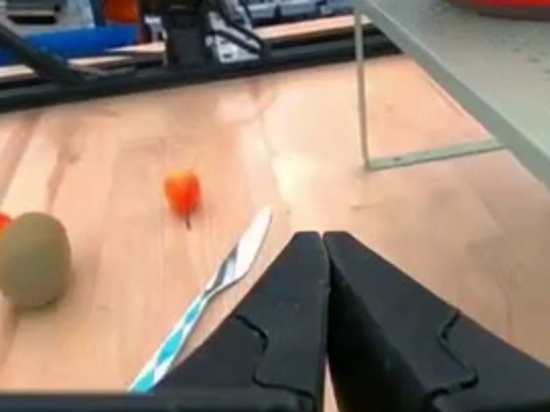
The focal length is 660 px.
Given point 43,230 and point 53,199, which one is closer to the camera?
point 43,230

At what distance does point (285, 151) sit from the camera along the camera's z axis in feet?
1.927

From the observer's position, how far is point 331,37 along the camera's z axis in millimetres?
806

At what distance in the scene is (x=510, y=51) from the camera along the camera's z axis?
12.66 inches

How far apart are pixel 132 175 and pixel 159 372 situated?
0.252 metres

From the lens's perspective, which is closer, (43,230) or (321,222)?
(43,230)

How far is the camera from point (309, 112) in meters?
0.656

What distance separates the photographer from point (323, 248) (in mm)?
98

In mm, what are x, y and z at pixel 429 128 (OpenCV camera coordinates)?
(141, -71, 599)

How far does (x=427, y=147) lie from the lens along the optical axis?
569 millimetres

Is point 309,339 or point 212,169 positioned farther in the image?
point 212,169

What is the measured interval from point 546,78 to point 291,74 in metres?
0.488

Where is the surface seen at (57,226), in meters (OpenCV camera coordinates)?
(-0.146, 0.013, 0.437)

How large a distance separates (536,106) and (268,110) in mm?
424

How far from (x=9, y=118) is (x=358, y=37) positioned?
17.15 inches

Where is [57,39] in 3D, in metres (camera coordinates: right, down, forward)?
(-0.876, -0.670, 2.550)

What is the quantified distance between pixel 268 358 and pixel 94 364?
1.125ft

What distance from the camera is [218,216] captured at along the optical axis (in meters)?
0.508

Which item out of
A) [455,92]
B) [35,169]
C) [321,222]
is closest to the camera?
[455,92]

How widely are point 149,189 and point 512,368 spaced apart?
1.666 ft

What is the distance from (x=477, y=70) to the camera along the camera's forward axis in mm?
306

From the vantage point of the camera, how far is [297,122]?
2.102 ft

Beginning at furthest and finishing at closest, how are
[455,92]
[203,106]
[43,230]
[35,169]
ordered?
[203,106] > [35,169] > [43,230] > [455,92]
